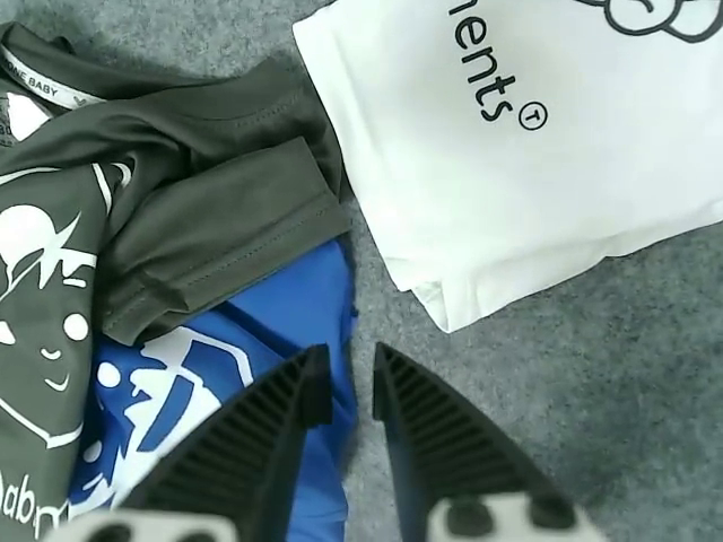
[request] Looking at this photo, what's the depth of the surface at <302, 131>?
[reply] Depth: 8.9 inches.
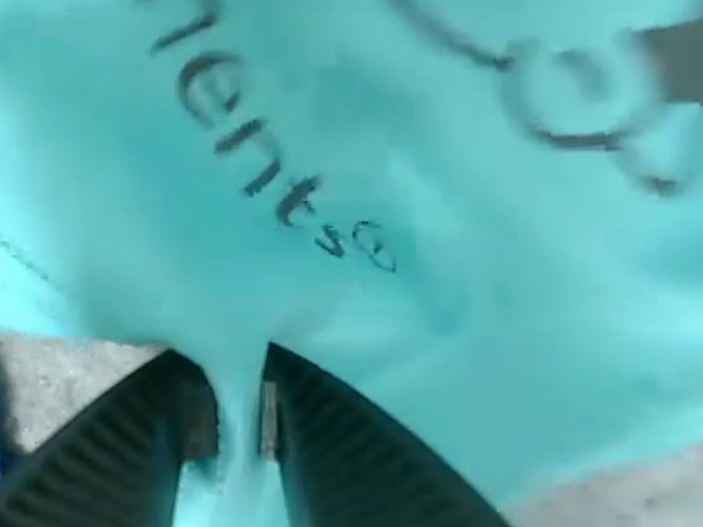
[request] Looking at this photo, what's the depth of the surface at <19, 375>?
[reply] Depth: 6.8 inches.
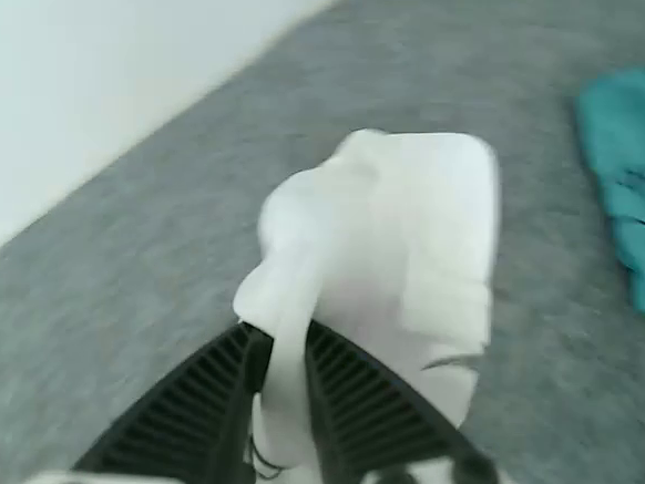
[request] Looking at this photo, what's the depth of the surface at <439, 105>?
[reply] Depth: 16.1 inches.
